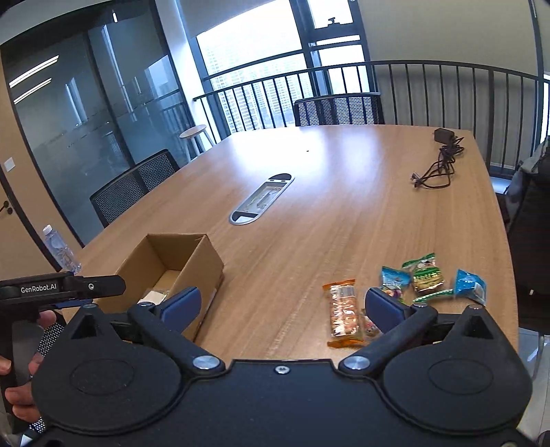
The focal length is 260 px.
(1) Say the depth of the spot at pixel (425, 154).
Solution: It's 67 cm away.
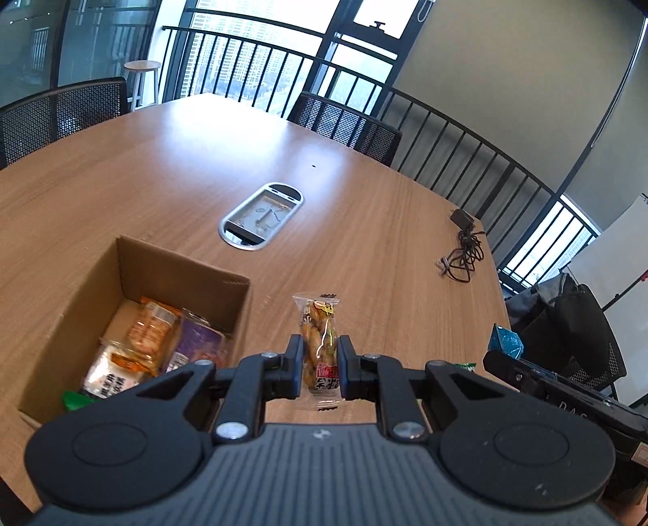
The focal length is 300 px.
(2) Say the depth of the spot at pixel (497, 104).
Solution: It's 136 cm away.
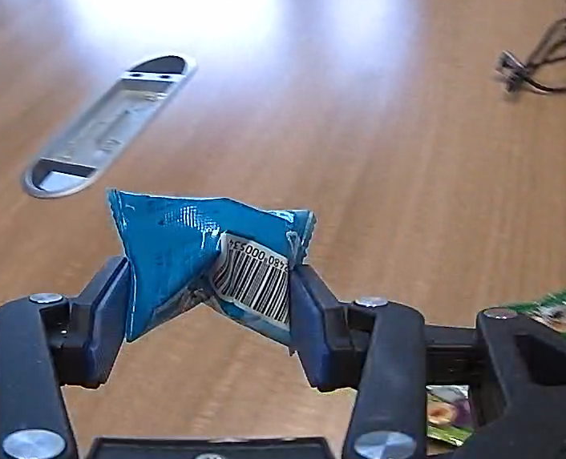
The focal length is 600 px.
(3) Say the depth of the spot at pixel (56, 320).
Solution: It's 10 cm away.
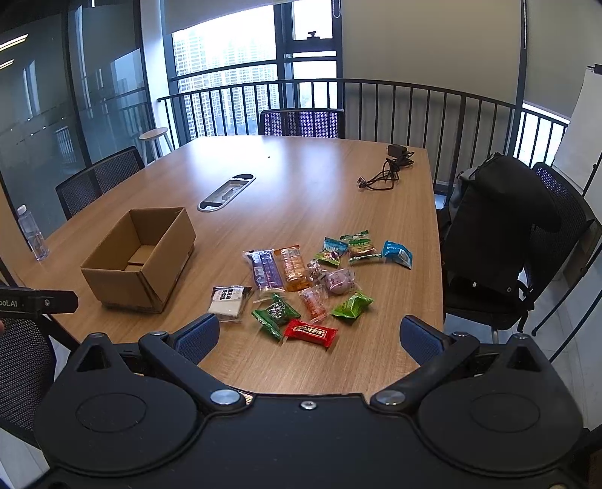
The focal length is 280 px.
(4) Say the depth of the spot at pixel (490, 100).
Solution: It's 135 cm away.
